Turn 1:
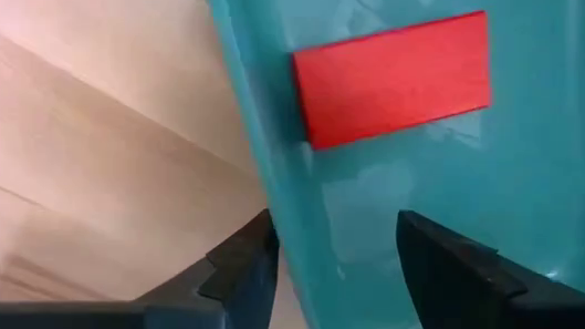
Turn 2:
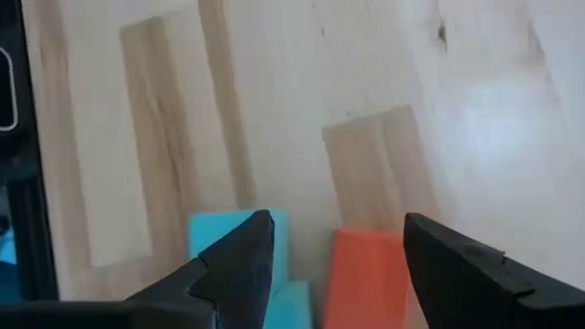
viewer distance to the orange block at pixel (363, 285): 12 centimetres
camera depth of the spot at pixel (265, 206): 15 centimetres
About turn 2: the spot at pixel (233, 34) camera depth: 17 centimetres
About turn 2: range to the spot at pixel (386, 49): 15 centimetres
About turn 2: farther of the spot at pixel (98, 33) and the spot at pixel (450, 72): The spot at pixel (98, 33)
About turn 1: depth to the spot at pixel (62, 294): 13 centimetres
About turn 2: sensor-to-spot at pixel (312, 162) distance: 15 centimetres
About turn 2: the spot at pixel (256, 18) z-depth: 16 centimetres
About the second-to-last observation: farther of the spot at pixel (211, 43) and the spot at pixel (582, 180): The spot at pixel (582, 180)
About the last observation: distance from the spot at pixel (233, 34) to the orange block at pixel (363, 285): 12 centimetres
